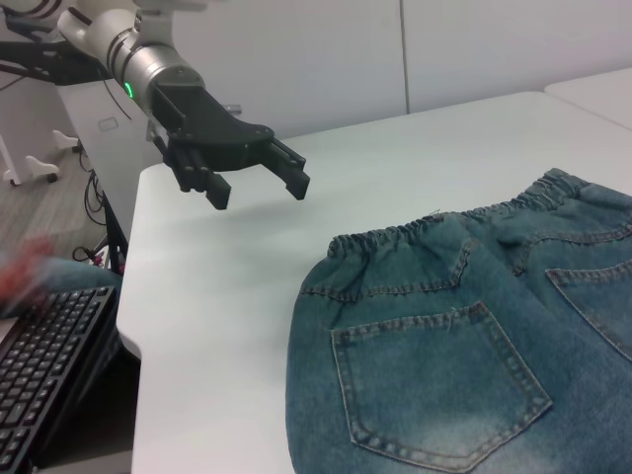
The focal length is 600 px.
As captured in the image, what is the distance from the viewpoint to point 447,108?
874 millimetres

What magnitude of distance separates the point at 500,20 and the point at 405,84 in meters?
0.15

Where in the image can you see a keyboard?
(49, 366)

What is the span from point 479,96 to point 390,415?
0.63m

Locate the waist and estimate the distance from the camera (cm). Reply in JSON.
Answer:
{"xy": [395, 242], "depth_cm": 53.8}

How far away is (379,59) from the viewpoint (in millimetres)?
831

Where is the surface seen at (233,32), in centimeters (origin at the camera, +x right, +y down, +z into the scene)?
(-11.4, -26.7, 77.8)

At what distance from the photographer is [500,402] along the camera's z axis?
0.38 meters

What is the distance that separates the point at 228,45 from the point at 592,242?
516mm

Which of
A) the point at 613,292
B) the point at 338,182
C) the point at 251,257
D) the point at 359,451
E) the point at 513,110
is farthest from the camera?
the point at 513,110

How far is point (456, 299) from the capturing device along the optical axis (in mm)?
461

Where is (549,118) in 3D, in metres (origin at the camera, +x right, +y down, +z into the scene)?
(0.292, -0.154, 0.774)

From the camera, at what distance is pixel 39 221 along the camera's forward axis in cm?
249.1

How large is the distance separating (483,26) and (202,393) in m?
0.66

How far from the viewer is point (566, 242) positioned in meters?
0.50

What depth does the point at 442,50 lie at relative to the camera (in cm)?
84.2

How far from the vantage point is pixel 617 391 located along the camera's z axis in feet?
1.18

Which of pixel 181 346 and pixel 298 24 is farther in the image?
pixel 298 24

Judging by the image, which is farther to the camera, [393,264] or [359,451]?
[393,264]
